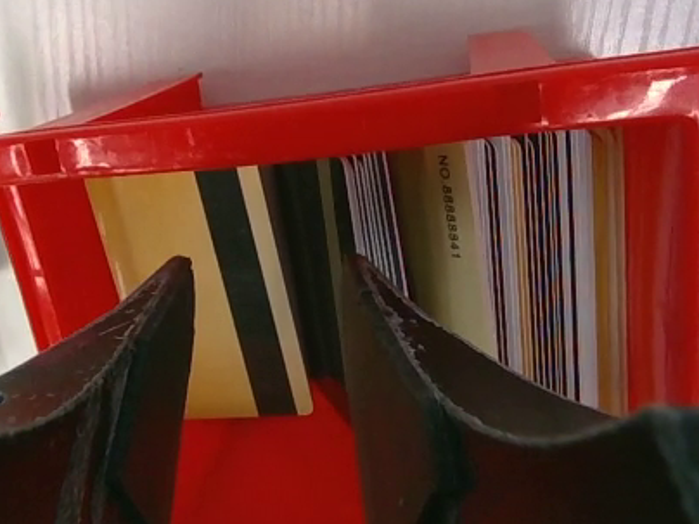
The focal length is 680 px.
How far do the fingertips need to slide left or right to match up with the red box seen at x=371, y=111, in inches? 0.7 inches right
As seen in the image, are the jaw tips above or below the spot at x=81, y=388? above
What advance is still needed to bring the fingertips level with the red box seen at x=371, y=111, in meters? 0.006 meters
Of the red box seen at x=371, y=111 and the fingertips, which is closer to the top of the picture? the red box seen at x=371, y=111
